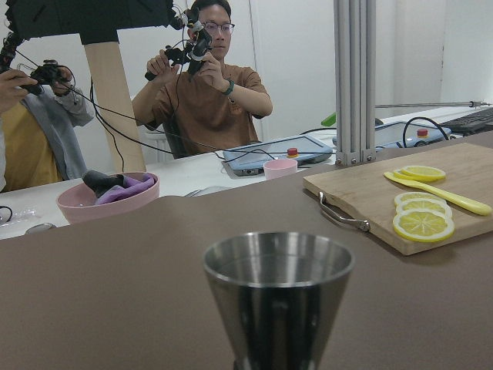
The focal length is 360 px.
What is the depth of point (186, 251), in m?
0.425
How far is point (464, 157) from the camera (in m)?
0.575
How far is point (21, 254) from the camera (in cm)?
46.7
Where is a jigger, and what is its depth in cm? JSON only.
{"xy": [288, 327], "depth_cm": 15.1}
